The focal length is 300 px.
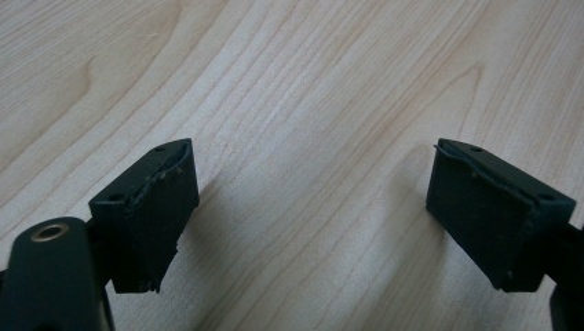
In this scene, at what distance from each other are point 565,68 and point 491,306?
106 millimetres

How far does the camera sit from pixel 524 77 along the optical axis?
4.82 inches

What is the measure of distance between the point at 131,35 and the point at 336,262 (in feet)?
0.42

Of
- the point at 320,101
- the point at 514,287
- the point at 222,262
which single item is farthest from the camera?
the point at 320,101

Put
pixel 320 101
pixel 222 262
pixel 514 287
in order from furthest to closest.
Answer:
pixel 320 101 → pixel 222 262 → pixel 514 287

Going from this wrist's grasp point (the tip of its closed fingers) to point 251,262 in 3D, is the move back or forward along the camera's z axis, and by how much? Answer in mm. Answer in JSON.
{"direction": "back", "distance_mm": 17}

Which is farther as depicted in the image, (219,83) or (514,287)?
(219,83)

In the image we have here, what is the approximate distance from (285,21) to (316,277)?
0.358 feet

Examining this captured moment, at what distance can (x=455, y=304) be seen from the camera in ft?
0.29

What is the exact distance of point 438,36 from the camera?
0.13 metres

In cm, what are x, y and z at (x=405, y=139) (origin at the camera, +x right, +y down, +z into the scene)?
(4.3, -0.9, 11.1)

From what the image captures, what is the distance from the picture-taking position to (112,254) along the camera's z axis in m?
0.07

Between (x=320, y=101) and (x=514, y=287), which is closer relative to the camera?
(x=514, y=287)

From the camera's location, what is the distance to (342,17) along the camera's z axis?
13.6cm

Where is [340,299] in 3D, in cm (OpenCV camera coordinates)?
(1.5, 4.1, 9.1)

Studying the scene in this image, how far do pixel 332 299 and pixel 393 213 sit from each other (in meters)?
0.03

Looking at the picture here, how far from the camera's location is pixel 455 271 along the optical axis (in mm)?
92

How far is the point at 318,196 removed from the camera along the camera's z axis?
10.3 centimetres

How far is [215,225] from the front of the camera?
0.10 metres

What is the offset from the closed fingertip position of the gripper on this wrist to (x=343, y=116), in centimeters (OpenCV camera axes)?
(1.0, -2.5, 0.3)

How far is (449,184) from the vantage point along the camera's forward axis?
84 mm

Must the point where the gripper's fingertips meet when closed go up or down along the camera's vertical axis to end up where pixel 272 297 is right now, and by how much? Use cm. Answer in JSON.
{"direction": "down", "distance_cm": 3.4}

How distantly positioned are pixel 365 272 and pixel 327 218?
2.1 cm

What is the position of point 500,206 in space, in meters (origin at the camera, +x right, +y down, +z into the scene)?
(0.047, 0.009, 0.066)

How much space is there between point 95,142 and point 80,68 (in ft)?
0.12

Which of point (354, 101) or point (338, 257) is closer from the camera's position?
point (338, 257)

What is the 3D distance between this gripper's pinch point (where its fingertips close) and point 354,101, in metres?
0.04
